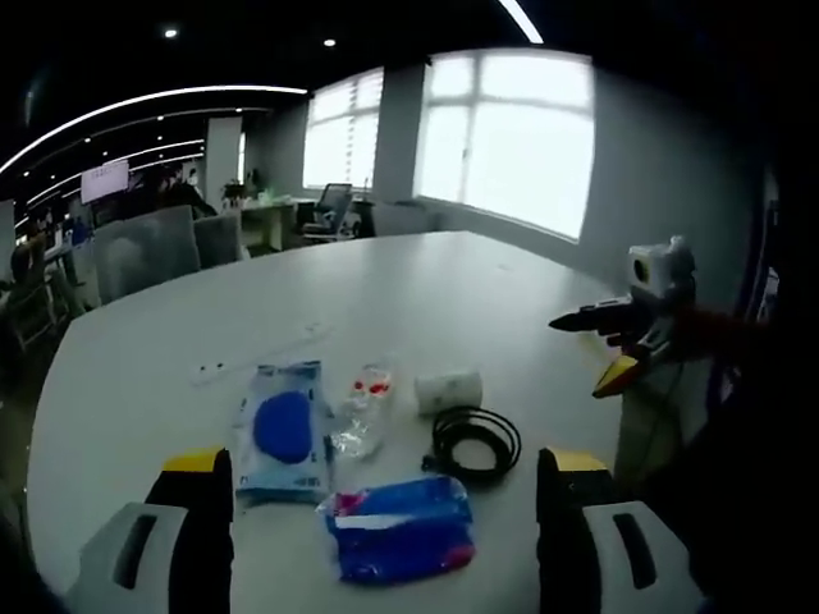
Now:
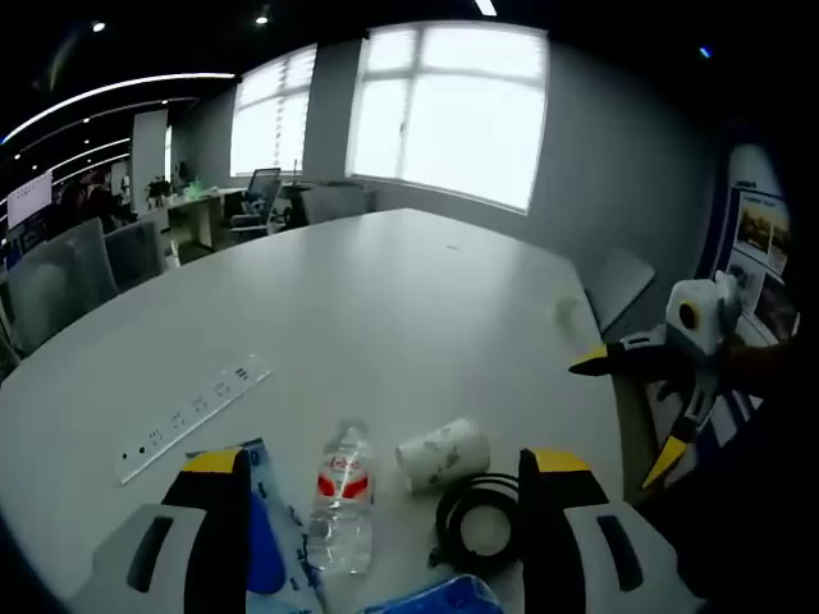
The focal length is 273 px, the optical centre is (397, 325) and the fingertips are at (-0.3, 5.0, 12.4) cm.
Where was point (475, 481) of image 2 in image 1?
[470, 414]
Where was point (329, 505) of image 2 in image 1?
[358, 401]
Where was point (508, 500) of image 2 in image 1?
[498, 441]
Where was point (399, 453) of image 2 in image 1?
[417, 381]
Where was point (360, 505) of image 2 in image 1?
[380, 403]
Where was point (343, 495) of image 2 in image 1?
[370, 392]
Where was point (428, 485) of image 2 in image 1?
[432, 406]
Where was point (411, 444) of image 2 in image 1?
[427, 376]
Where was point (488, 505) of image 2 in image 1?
[479, 440]
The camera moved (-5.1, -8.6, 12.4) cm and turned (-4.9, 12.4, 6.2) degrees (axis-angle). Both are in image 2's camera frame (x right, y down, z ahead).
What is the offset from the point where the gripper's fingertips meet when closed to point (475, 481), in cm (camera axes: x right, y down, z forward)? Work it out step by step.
Match in image 1: (470, 414)
Lens distortion: too large to triangulate
Estimated depth ~ 26.0 cm
Right of the camera ~ 8.8 cm
Down from the camera ~ 17.5 cm
Offset = (right, down, depth) - fingertips = (8.8, 17.5, 26.0) - (-0.3, 5.0, 12.4) = (9.1, 12.5, 13.6) cm
Would closing now pinch that exact spot? no
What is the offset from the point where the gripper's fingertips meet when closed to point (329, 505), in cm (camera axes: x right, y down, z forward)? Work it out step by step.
Match in image 1: (358, 401)
Lens distortion: too large to triangulate
Estimated depth ~ 20.7 cm
Right of the camera ~ -6.3 cm
Down from the camera ~ 16.7 cm
Offset = (right, down, depth) - fingertips = (-6.3, 16.7, 20.7) - (-0.3, 5.0, 12.4) = (-6.0, 11.7, 8.3) cm
Would closing now pinch that exact spot? no
